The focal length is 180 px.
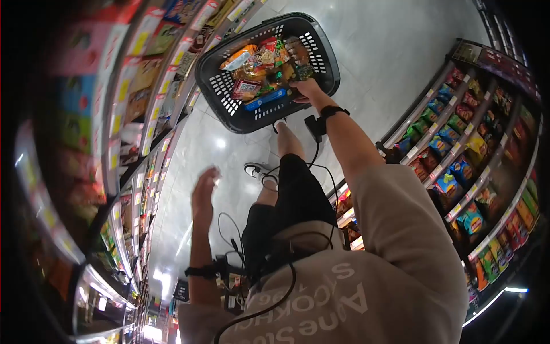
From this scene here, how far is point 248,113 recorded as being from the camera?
0.762 metres

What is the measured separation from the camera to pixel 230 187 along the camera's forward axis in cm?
140.8

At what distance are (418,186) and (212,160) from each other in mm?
1301

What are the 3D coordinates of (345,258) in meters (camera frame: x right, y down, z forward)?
(0.089, 0.117, 0.218)

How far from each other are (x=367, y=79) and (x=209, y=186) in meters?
1.211

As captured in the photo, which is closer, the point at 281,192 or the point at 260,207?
the point at 281,192

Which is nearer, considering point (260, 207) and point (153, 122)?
point (153, 122)

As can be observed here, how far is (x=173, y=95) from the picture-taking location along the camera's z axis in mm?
599

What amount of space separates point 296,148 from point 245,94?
0.358 metres

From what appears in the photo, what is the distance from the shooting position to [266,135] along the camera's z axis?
1.173 meters

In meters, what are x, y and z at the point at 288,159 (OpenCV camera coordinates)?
(0.026, -0.063, 0.683)

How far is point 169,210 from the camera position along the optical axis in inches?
61.61

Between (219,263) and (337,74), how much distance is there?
0.768m

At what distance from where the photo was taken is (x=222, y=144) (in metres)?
1.200

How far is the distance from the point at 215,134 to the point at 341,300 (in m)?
1.210

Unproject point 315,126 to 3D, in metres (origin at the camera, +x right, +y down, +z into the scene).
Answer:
(0.083, -0.121, 0.425)

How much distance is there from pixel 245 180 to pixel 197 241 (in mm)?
1005

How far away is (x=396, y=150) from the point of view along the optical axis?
1.160 m

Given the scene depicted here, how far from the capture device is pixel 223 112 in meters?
0.659

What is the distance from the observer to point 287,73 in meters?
0.556
